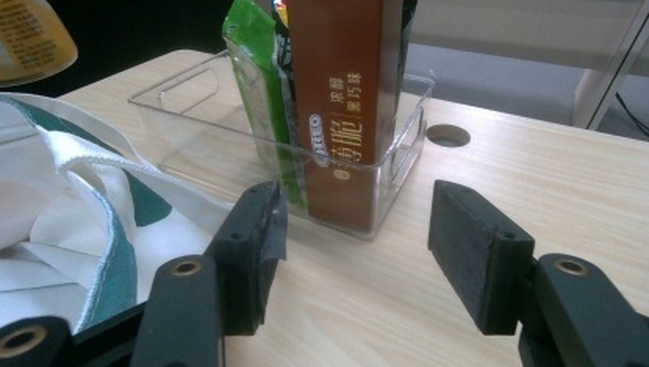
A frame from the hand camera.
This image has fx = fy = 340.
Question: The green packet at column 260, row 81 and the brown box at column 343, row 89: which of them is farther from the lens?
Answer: That would be the green packet.

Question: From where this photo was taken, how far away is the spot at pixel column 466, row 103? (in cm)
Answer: Roughly 175.9 centimeters.

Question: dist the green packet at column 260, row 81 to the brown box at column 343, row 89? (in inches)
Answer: Around 2.6 inches, point to point.

